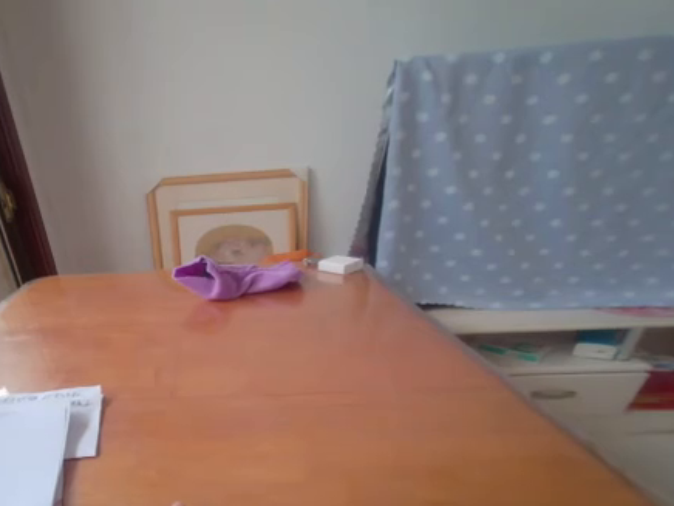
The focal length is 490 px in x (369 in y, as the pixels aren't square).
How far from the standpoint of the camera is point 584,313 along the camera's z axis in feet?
5.566

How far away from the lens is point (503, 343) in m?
1.690

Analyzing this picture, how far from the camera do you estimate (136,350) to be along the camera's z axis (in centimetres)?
68.6

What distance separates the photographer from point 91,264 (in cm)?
155.9

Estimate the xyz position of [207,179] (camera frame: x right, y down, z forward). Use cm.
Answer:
(-38.2, -28.6, 155.4)

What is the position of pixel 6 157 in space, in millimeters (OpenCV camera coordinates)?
(-810, -336, 1194)

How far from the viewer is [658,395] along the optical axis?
192.7 cm

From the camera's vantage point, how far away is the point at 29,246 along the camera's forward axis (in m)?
1.261

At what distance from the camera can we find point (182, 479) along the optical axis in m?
0.373

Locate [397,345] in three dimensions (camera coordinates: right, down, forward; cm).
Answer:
(8.4, 17.2, 74.1)

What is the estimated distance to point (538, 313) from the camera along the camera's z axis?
1697mm

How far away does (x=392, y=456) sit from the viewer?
0.440 m
